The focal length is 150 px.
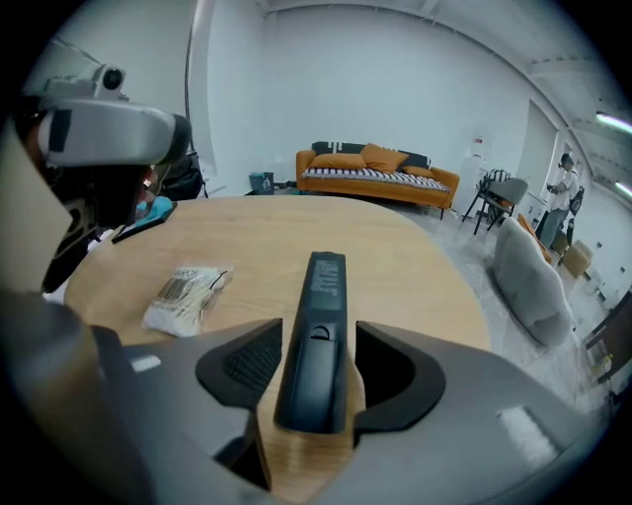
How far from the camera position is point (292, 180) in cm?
207.4

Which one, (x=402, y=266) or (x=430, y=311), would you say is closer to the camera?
(x=430, y=311)

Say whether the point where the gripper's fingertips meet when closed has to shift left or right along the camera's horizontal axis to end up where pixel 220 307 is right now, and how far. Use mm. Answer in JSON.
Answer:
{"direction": "left", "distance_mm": 97}

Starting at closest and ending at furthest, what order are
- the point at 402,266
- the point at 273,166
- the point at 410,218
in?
the point at 402,266
the point at 410,218
the point at 273,166

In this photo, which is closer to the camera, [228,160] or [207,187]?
[207,187]

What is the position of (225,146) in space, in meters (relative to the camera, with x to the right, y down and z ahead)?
(-0.881, -0.974, 1.112)

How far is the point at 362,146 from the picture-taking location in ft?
5.335

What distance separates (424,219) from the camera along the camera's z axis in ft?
4.675

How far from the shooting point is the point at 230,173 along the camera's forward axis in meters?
1.282

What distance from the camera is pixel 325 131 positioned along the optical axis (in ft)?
5.310

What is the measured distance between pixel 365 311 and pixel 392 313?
28 mm

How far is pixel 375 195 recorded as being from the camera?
1.419 metres

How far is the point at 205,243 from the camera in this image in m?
0.226

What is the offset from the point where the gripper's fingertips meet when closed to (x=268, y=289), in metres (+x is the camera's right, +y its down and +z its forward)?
(-0.049, -0.007, 0.052)

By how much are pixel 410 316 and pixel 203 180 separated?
149.5cm

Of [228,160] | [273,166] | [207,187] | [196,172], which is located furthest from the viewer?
[273,166]

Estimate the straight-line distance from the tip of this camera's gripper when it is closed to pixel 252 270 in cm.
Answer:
11.0

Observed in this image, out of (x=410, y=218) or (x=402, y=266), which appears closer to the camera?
(x=402, y=266)

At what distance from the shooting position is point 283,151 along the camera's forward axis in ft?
6.025

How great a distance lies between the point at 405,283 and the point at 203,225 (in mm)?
386

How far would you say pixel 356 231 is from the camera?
0.857 ft

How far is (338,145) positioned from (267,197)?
1780 mm

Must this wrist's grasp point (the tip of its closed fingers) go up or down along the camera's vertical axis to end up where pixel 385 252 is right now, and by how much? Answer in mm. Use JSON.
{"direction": "up", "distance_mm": 48}

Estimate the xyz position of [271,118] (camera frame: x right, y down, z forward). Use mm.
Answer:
(-636, -1752, 1573)

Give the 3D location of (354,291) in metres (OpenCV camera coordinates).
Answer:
(0.040, 0.048, 0.159)

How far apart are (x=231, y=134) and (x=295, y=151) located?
0.903 metres

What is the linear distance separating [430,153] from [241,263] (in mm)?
2431
